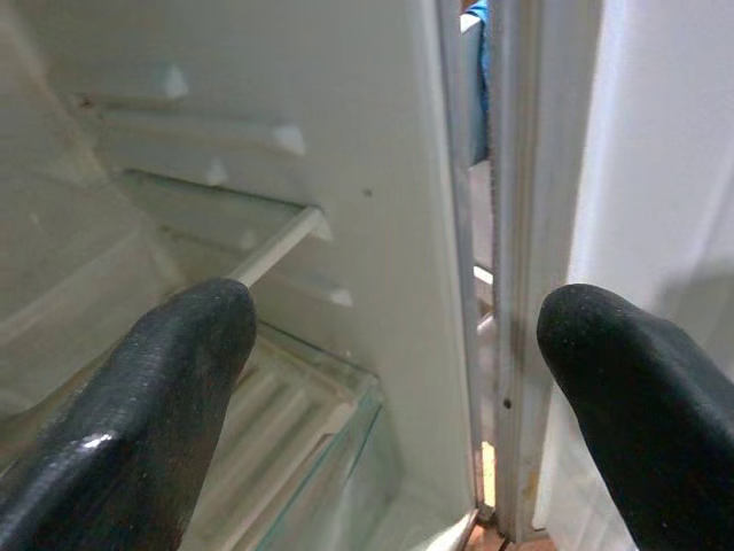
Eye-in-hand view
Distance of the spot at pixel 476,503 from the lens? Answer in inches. That's 18.6 in.
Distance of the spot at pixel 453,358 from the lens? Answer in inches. That's 12.3 in.
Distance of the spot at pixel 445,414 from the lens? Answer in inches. That's 14.6 in.
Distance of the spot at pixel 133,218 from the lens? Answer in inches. That's 17.9 in.
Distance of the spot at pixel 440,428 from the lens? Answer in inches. That's 15.4 in.
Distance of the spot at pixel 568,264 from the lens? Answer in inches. That's 8.3 in.
